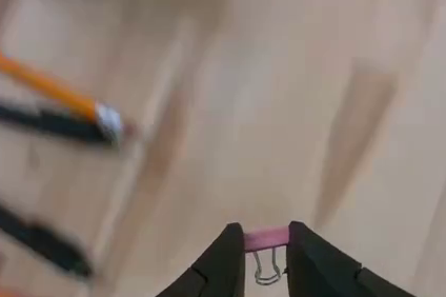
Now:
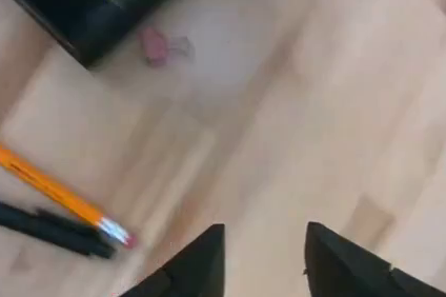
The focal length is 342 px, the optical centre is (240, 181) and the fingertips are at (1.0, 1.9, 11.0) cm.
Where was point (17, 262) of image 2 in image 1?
[29, 160]
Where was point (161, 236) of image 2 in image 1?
[156, 129]
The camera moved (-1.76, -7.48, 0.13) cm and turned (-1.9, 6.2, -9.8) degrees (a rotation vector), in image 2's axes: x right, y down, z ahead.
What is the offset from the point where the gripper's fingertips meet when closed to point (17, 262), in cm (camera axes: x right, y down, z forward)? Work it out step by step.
Same point in image 1: (29, 160)
Lens distortion: small
Corrected for the turn = (29, 160) rotated by (1.9, -6.2, 9.8) degrees = (-18, 105)
Parallax in y = 105 - 262 = -157 px
Pixels from centre = 105 - 181 = -76 px
Depth = (focal length · move down - pixels from centre · move ahead) / parallax = (342 · (-7.48) - (-76) · 0.13) / (-157) = (-2558.16 - (-9.88)) / (-157) = -2548.28 / (-157) = 16.2 cm
Right of the camera ≈ -10.7 cm
Down from the camera ≈ 3.9 cm
From the fingertips = (right, down, depth) - fingertips = (-10.7, 3.9, 16.2) - (1.0, 1.9, 11.0) = (-11.7, 2.0, 5.2) cm
Between the fingers? no
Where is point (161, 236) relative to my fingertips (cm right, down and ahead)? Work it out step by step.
Same point in image 1: (156, 129)
Lens distortion: small
Corrected for the turn = (156, 129) rotated by (1.9, -6.2, 9.8) degrees = (127, 98)
Parallax in y = 98 - 236 = -138 px
Pixels from centre = 98 - 181 = -83 px
Depth = (focal length · move down - pixels from centre · move ahead) / parallax = (342 · (-7.48) - (-83) · 0.13) / (-138) = (-2558.16 - (-10.79)) / (-138) = -2547.37 / (-138) = 18.5 cm
Right of the camera = (x - centre x) · depth / focal length = (161 - 240) · 18.5 / 342 = -4.3 cm
Down from the camera = (y - centre y) · depth / focal length = (236 - 181) · 18.5 / 342 = 3.0 cm
From the fingertips = (right, down, depth) - fingertips = (-4.3, 3.0, 18.5) - (1.0, 1.9, 11.0) = (-5.3, 1.1, 7.5) cm
Between the fingers? no
